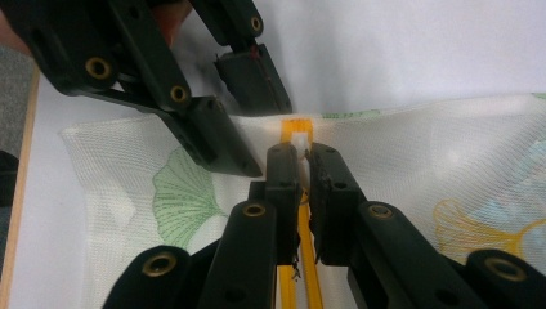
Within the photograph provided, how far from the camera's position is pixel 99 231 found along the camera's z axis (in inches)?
4.99

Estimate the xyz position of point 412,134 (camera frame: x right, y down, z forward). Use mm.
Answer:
(67, -9, 134)

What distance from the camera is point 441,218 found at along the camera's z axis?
118mm

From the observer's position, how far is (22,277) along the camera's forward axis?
12.1 cm

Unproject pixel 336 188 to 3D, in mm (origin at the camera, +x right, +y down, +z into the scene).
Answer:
(17, 9, 73)

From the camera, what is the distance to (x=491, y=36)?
0.167 metres

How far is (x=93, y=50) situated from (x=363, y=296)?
9.6 centimetres

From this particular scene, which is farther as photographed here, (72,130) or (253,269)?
(72,130)

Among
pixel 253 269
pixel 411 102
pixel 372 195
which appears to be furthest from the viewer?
pixel 411 102

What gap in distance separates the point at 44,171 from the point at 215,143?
0.094 m

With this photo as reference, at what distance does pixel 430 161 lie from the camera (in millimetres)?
134

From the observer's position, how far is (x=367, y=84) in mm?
155

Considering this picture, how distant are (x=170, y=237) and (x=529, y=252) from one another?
0.156m

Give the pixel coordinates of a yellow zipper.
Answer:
(287,286)

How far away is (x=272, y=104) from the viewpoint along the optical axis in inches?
5.30

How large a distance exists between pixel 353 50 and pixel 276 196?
12.0 centimetres

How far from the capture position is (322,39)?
0.533 feet
